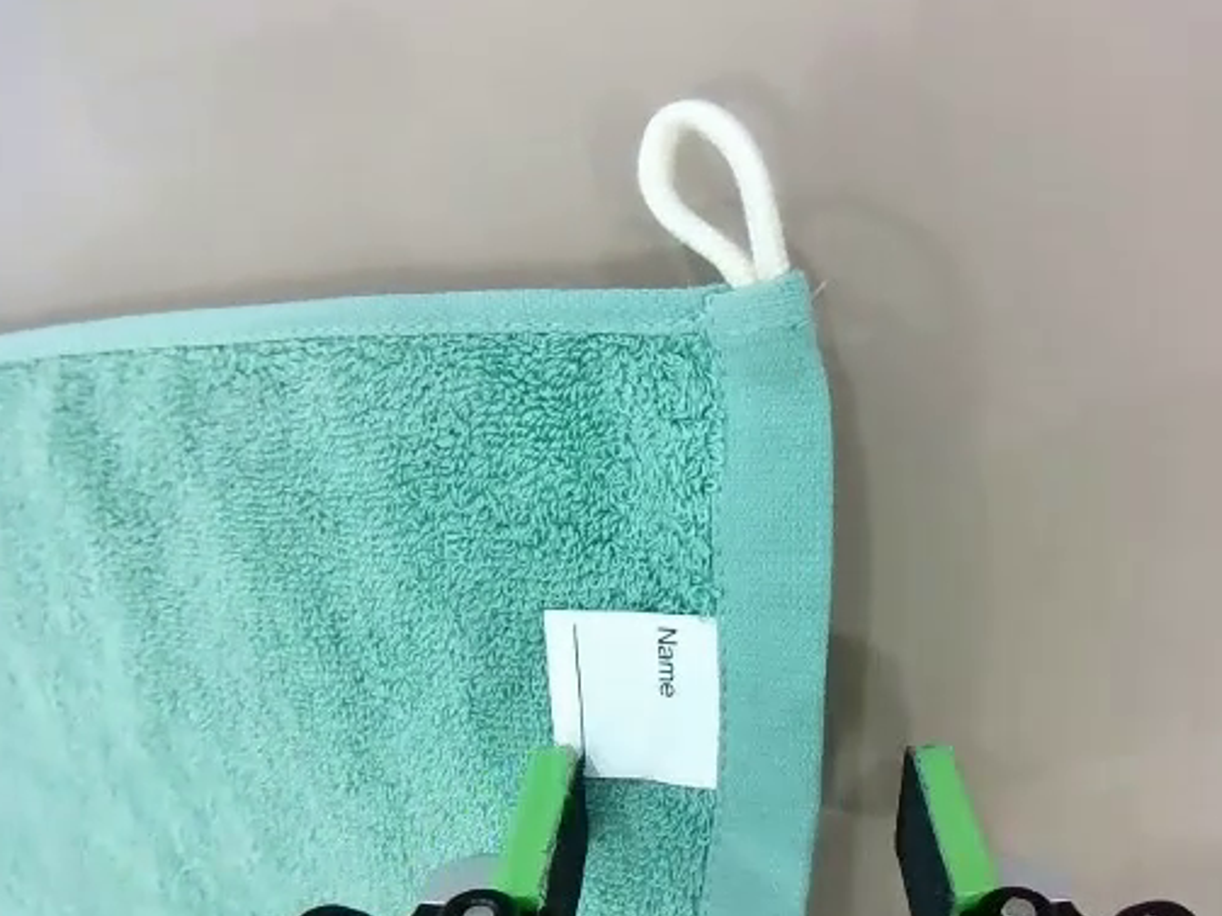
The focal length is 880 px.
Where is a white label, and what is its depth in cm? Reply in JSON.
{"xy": [632, 674], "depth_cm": 14.2}
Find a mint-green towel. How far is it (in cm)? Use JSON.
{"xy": [266, 545], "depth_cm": 15.3}
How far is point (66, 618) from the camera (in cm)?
16.8
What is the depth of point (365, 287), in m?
0.152
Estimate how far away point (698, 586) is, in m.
0.140
